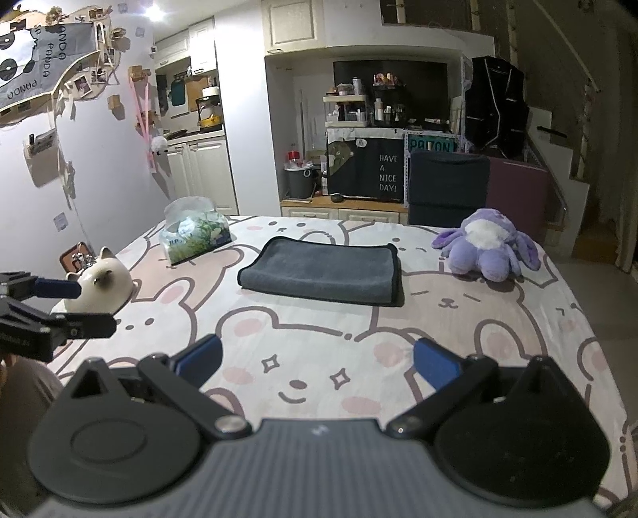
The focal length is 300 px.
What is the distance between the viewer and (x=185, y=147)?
7.879ft

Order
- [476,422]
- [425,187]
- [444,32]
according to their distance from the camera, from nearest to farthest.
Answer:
[476,422], [425,187], [444,32]

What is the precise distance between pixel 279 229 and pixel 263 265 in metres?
0.21

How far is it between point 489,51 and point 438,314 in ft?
6.53

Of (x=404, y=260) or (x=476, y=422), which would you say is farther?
(x=404, y=260)

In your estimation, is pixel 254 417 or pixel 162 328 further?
pixel 162 328

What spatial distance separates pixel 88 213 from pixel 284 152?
1786 millimetres

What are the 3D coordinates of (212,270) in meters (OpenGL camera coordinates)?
(-0.237, 0.000, -0.635)

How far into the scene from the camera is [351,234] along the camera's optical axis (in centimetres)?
73.7

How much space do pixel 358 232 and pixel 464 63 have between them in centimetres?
170.6

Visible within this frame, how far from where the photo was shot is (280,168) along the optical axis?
2354 mm

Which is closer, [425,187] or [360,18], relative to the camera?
[425,187]

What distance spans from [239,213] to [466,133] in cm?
202.1

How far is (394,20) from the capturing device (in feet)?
4.62

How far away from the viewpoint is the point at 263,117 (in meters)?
2.07

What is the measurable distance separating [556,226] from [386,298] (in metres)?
2.29

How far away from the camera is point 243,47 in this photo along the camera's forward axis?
5.768 feet

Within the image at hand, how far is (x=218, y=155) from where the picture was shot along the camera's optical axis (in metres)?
2.38

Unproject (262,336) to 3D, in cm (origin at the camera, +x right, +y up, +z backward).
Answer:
(-8.8, -10.4, -45.5)

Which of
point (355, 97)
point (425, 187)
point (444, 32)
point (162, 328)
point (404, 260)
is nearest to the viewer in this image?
point (162, 328)

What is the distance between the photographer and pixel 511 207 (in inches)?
65.77

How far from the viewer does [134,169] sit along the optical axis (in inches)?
41.78

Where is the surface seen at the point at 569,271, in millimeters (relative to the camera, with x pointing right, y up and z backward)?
(1984, -8, -1732)
